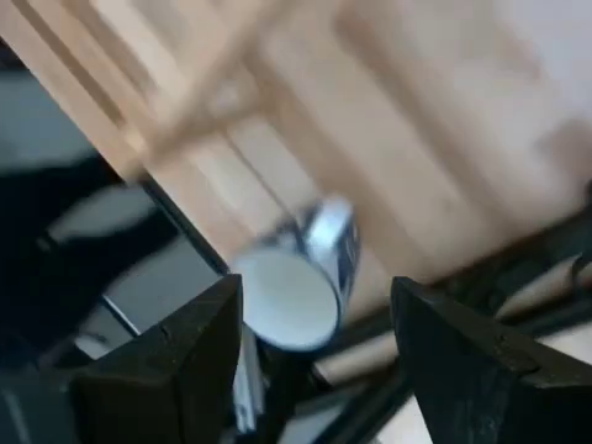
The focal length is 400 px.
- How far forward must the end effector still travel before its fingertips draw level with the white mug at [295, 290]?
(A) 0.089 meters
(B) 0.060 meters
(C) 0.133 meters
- C
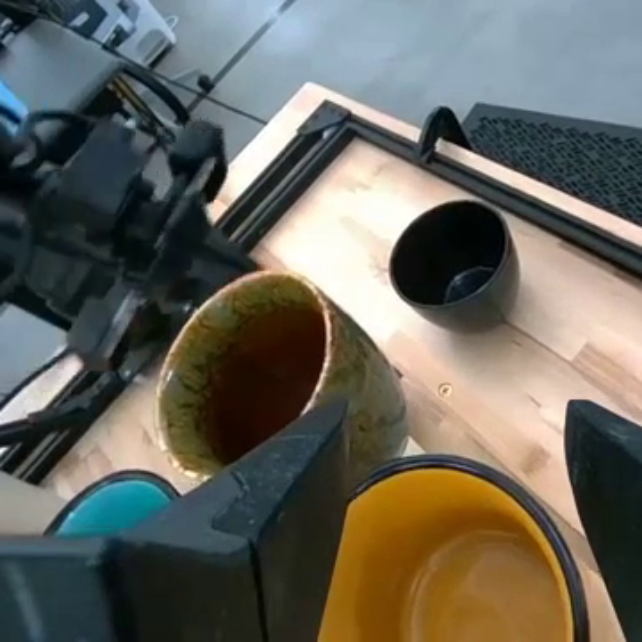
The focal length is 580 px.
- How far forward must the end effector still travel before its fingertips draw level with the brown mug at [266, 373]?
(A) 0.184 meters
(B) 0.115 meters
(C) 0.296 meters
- A
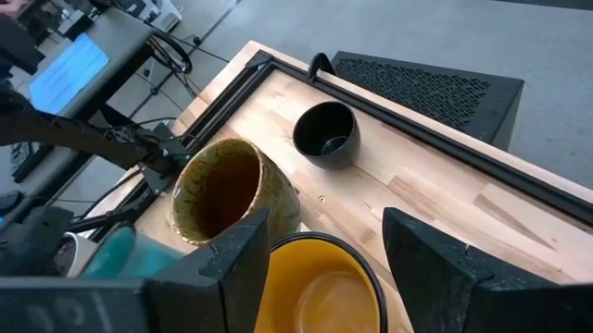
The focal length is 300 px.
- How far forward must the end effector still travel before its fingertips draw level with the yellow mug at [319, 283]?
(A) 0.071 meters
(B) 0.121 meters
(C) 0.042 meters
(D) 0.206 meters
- B
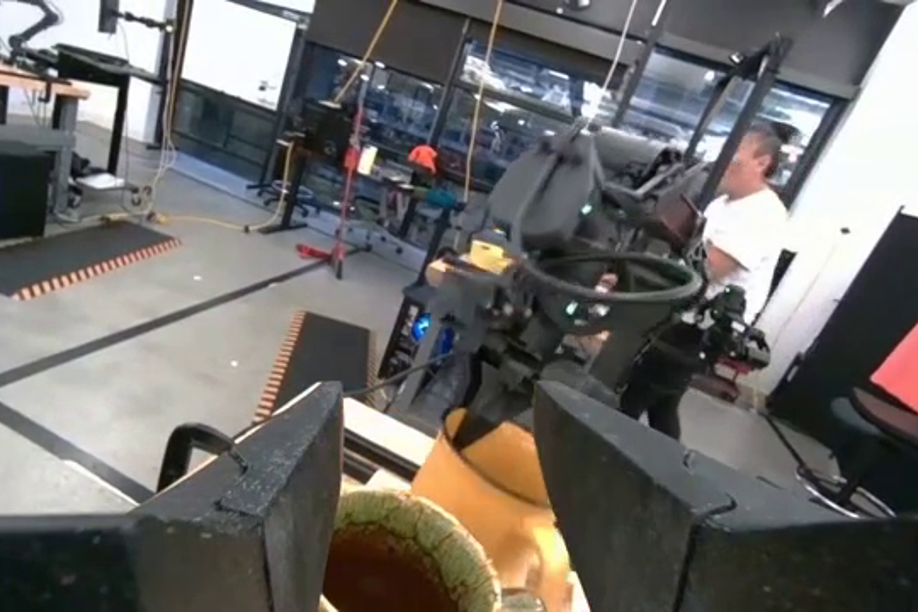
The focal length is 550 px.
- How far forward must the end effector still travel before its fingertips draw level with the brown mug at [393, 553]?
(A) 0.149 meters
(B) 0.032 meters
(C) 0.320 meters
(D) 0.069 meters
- A
